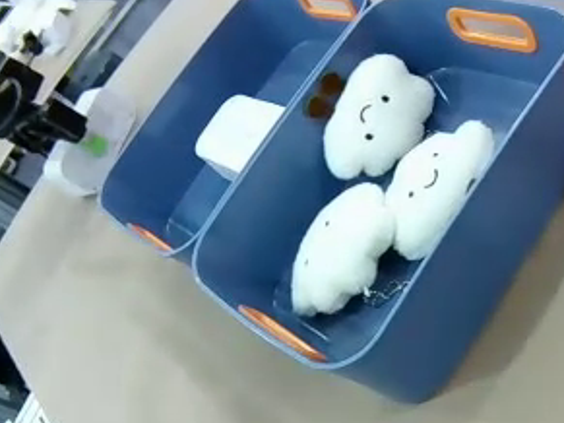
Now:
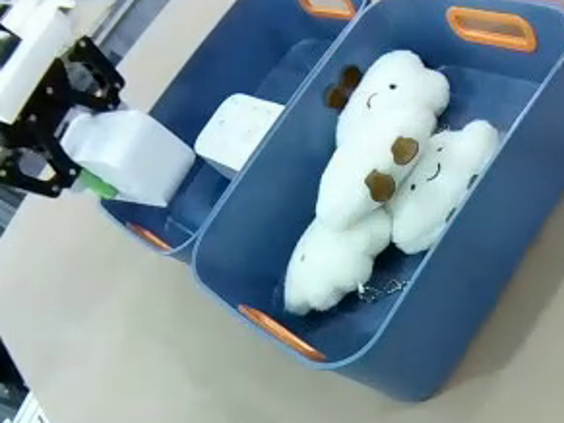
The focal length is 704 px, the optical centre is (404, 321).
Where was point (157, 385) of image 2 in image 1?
[158, 386]
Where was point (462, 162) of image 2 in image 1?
[459, 166]
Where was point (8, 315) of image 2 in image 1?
[9, 316]
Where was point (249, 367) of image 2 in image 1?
[249, 369]
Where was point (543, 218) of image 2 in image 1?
[543, 219]
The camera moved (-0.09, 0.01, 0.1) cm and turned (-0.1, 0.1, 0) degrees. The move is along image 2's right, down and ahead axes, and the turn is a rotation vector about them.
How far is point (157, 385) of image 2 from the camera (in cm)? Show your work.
Same point in image 1: (158, 386)
Lens distortion: too large to triangulate
Estimated depth ≈ 61.3 cm
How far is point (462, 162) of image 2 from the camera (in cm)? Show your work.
Same point in image 1: (459, 166)
Lens distortion: small
Corrected for the turn = (459, 166) rotated by (0.1, -0.1, 0) degrees = (458, 165)
Disparity in x = 458 - 462 = -4 px, too small to triangulate
Estimated depth ≈ 47.0 cm
